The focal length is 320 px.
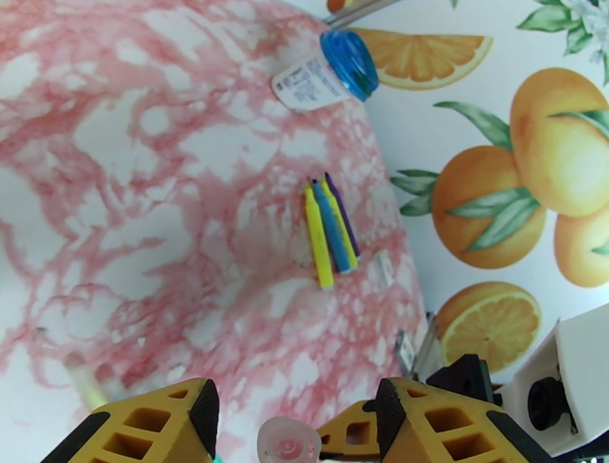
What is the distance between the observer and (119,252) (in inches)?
7.63

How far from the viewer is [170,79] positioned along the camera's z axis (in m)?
0.248

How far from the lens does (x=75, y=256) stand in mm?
167

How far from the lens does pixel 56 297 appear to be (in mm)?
151

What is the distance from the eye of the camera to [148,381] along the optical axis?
0.615ft

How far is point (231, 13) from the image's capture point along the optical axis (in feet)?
1.089

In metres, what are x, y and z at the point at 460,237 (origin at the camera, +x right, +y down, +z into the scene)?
(0.354, 0.006, 0.637)

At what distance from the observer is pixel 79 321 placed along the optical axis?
16.0cm

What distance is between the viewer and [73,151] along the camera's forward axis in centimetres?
17.3

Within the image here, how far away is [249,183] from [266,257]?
0.238 feet

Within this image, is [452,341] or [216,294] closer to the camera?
[216,294]

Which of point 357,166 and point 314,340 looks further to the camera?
point 357,166

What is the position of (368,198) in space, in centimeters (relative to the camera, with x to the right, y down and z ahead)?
(11.4, -6.0, 51.6)

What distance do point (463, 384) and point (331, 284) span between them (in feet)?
0.799

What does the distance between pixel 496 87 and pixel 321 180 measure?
44.2cm

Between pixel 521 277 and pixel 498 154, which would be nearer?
pixel 498 154

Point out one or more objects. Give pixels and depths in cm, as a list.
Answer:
- blue lid (349, 64): 31.0 cm

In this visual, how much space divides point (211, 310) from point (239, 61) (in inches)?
10.69
